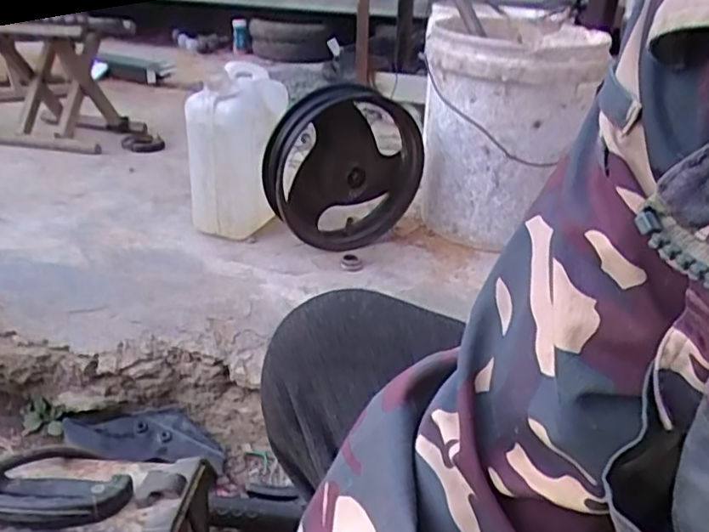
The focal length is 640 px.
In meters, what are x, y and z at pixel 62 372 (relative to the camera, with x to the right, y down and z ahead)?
(-0.423, 0.154, 0.925)

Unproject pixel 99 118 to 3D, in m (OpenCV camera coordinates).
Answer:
(-0.579, -0.334, 1.449)

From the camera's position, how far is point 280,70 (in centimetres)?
214.2

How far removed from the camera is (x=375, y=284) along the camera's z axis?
3.355 ft

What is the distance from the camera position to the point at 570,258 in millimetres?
264

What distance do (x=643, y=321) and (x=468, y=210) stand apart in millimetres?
844

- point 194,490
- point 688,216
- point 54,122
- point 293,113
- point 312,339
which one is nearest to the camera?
point 688,216

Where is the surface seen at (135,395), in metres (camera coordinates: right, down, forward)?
(-0.320, 0.189, 0.934)

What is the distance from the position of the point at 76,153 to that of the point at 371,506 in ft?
3.88

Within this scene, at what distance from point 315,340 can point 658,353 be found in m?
0.21

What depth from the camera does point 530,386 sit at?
0.942 ft

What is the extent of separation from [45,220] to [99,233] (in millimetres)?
120

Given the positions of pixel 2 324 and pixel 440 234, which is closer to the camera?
pixel 2 324

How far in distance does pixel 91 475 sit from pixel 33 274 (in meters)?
0.47

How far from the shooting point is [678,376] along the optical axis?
24.9cm

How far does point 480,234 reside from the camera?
43.00 inches

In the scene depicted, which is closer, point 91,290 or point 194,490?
point 194,490

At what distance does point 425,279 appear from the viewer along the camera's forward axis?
103.8 cm

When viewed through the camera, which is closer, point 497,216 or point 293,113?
point 293,113

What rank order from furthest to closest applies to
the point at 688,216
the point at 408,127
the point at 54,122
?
the point at 54,122 > the point at 408,127 > the point at 688,216

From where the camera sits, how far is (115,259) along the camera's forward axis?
1.03 m

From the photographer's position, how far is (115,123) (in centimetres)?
146.5

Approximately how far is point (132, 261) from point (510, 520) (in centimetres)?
85.7
